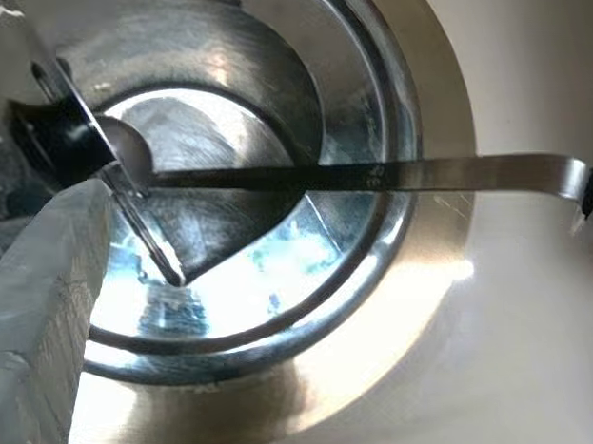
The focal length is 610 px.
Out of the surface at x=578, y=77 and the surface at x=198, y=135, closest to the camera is the surface at x=198, y=135.
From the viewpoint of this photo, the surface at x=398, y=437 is 30 centimetres away.
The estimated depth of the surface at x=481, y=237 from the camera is 33 centimetres.
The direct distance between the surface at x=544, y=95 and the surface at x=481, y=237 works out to 9 centimetres.
